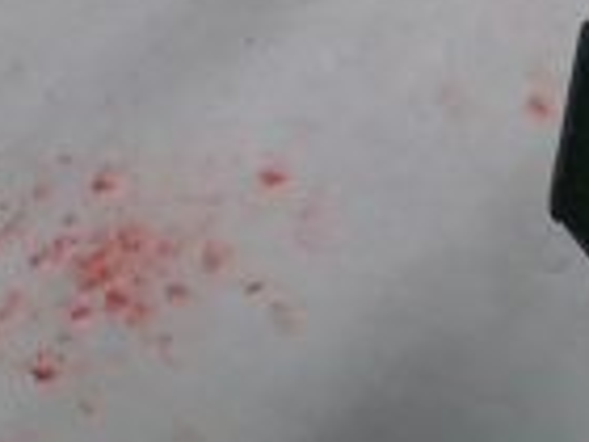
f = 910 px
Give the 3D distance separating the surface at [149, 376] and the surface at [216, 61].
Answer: ~0.064 m.
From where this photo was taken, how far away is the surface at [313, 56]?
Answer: ~0.172 m.
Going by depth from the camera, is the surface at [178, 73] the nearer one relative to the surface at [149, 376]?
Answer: No.
